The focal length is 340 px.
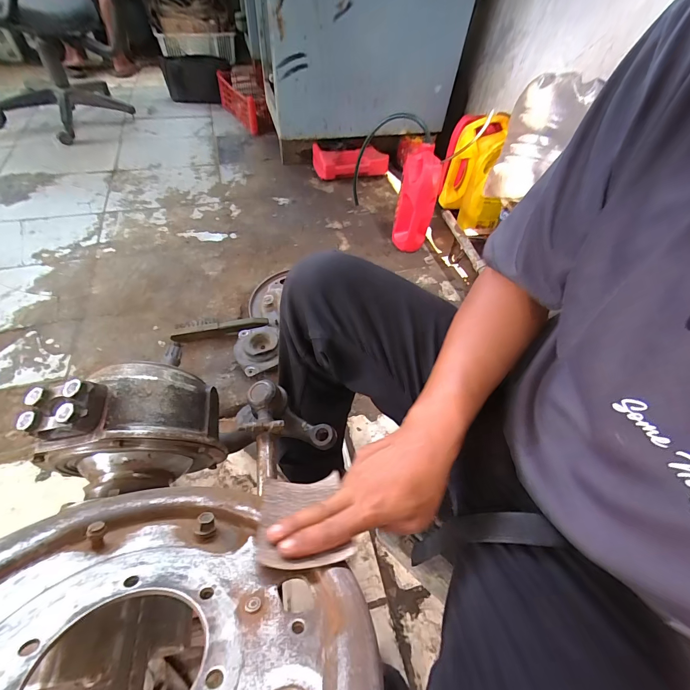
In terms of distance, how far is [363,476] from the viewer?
310 millimetres

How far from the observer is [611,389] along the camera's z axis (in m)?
0.235

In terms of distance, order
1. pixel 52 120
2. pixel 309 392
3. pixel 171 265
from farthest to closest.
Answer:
pixel 52 120 > pixel 171 265 > pixel 309 392

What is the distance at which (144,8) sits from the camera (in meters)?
1.752

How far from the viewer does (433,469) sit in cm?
29.7

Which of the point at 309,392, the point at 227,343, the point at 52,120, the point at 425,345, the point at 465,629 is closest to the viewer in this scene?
the point at 465,629

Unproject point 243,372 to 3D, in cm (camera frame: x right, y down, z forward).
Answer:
(-24.1, 6.6, 81.0)

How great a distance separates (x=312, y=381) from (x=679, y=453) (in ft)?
1.226

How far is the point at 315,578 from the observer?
0.891 feet

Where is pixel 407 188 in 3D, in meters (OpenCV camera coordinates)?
(0.187, -0.465, 1.013)

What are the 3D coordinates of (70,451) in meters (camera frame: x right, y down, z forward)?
(-0.276, 0.107, 0.342)

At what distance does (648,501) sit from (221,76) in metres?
2.156

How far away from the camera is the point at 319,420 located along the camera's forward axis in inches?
21.61

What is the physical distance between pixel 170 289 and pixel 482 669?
0.998 m

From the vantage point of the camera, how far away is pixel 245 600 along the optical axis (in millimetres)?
247

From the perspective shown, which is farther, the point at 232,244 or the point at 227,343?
the point at 232,244

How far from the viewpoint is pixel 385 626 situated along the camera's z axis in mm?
566

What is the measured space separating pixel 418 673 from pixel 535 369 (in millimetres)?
531

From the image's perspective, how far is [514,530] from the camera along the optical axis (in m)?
0.295

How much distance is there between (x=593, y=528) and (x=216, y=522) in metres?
0.311

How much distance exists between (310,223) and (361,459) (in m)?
1.023

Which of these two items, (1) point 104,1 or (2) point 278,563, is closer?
(2) point 278,563

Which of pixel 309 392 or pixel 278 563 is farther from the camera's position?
pixel 309 392
